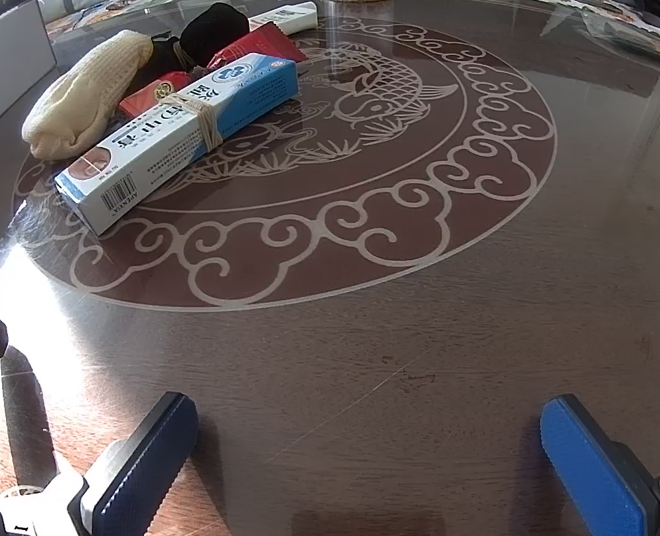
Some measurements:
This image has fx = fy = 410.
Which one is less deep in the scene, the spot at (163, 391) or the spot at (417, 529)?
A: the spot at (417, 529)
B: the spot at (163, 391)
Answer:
A: the spot at (417, 529)
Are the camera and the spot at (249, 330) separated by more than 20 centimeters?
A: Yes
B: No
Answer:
B: No
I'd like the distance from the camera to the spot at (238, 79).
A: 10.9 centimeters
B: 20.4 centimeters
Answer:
B: 20.4 centimeters
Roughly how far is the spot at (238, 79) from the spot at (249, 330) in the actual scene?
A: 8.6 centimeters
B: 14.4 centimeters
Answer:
B: 14.4 centimeters
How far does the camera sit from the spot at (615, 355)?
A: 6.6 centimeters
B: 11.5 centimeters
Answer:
B: 11.5 centimeters
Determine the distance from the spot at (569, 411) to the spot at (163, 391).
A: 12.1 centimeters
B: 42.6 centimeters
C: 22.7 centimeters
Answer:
A: 12.1 centimeters
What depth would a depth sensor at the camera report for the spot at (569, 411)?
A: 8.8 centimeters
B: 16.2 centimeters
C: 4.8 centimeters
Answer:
A: 8.8 centimeters
